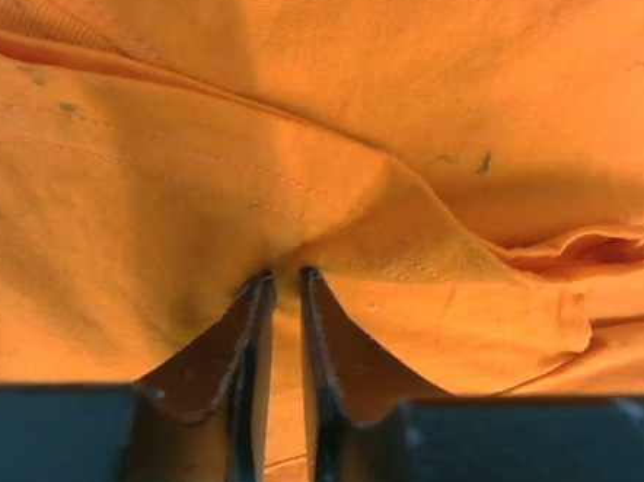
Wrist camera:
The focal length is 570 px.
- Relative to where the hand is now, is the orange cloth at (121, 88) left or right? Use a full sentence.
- In this image, the orange cloth at (121, 88) sits on the gripper's left.
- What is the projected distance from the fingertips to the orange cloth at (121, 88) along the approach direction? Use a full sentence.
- The gripper's remaining advance to be level with the orange cloth at (121, 88) is 0.3in.
